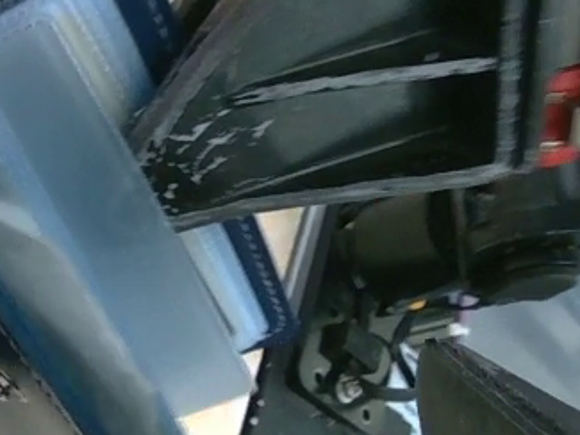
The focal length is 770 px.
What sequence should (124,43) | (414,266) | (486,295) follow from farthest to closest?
1. (414,266)
2. (486,295)
3. (124,43)

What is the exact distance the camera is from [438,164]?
0.156 meters

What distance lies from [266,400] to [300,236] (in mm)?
96

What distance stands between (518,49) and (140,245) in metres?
0.076

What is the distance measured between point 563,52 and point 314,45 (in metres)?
0.043

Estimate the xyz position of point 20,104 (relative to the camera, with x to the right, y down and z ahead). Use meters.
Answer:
(-0.047, -0.020, 0.131)

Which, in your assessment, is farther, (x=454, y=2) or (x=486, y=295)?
(x=486, y=295)

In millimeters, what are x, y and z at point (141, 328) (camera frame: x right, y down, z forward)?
(-30, 22, 152)

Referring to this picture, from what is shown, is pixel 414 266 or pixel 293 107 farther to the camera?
pixel 414 266

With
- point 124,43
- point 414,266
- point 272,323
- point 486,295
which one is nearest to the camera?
point 124,43

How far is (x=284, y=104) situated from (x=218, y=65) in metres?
0.016

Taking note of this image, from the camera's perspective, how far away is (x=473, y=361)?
136 millimetres

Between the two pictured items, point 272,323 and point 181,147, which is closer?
point 181,147

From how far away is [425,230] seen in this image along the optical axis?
1.311ft

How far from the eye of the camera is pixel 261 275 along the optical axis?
0.577 feet

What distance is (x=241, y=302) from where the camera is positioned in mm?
173

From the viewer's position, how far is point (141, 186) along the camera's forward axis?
5.59 inches

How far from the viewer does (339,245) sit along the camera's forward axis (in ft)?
1.411

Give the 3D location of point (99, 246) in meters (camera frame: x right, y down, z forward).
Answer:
(-0.036, 0.006, 0.142)

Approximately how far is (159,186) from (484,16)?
0.213 feet

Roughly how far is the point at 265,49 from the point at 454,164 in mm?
44

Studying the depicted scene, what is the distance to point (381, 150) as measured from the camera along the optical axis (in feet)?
0.522

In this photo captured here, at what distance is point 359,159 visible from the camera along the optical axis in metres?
0.158
